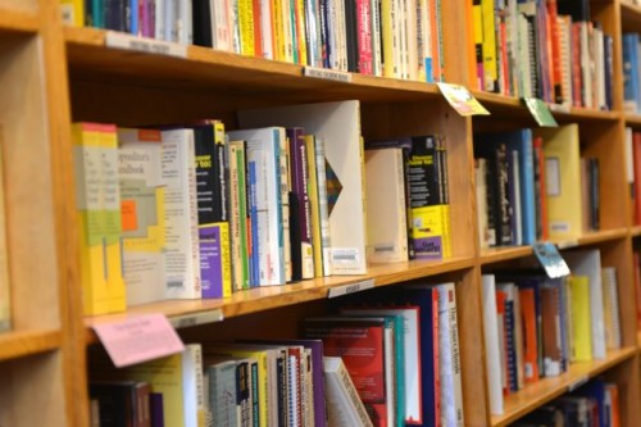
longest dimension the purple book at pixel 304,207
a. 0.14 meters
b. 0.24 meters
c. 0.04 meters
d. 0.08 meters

b.

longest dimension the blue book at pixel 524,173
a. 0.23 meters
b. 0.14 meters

a.

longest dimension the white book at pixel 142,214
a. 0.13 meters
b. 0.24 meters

b.

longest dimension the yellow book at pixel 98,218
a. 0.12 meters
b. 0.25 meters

b.

